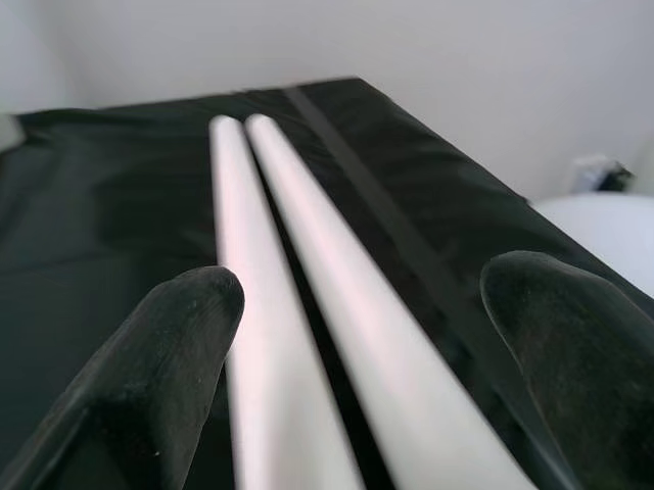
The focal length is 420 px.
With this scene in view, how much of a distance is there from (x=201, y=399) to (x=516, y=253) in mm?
75

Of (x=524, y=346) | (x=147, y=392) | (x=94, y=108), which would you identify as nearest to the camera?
(x=147, y=392)

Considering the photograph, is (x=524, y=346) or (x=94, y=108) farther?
(x=94, y=108)

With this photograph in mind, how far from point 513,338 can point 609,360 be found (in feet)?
0.08

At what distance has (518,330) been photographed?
0.281ft

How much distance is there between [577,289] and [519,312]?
0.01 meters

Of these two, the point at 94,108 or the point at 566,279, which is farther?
the point at 94,108

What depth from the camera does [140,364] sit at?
0.06 metres

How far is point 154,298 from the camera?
0.08 m

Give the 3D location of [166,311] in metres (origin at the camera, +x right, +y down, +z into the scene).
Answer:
(-0.029, 0.014, 0.073)

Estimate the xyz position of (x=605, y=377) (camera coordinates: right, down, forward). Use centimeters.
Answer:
(4.3, 2.2, 6.3)

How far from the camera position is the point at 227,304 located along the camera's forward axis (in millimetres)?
92

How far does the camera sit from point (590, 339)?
0.07 metres

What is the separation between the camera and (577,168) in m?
0.86

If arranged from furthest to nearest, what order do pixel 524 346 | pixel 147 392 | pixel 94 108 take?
pixel 94 108
pixel 524 346
pixel 147 392

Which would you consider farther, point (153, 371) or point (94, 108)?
point (94, 108)

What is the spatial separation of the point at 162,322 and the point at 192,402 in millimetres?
15

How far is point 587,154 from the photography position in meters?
0.86

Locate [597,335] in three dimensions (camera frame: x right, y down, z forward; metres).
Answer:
(0.044, 0.016, 0.066)

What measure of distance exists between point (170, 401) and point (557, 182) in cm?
97.1

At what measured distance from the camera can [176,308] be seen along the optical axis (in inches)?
2.94

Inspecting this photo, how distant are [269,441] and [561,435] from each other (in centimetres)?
8.3

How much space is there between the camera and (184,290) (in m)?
0.08
